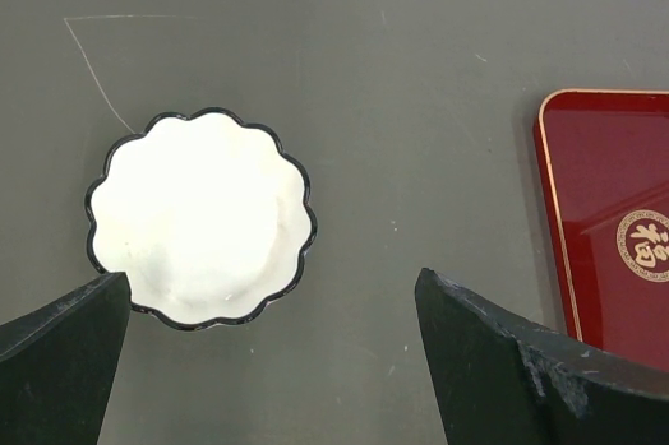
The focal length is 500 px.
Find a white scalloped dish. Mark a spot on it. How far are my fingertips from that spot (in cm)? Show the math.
Where the fingertips would meet: at (270, 284), depth ≈ 14.9 cm
White scalloped dish: at (199, 212), depth ≈ 33.7 cm
Forward = object depth - fingertip depth = 33.7 - 14.9 = 18.8 cm
Right of the fingertips ≈ -4.6 cm
Down from the fingertips ≈ -2.4 cm
Straight-line distance = sqrt(forward^2 + right^2 + down^2) = sqrt(18.8^2 + (-4.6)^2 + (-2.4)^2) = 19.5 cm
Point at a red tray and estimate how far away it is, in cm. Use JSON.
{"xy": [601, 139], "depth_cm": 39.3}
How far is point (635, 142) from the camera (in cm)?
39.5
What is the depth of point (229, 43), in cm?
39.0
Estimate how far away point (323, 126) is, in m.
0.378
